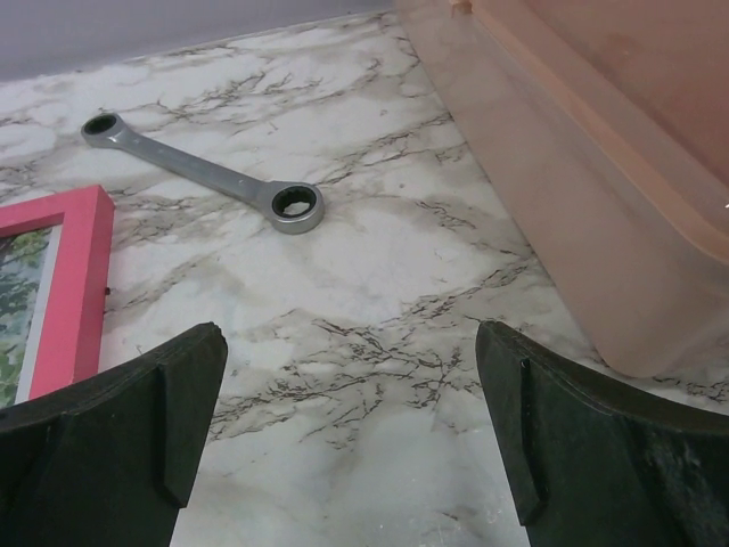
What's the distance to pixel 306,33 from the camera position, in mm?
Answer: about 438mm
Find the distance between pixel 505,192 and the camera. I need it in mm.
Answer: about 268mm
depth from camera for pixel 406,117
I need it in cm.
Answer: about 34.3cm
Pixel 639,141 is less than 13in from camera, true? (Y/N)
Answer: Y
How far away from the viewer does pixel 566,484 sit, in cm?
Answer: about 8.5cm
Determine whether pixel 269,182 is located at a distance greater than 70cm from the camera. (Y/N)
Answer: N
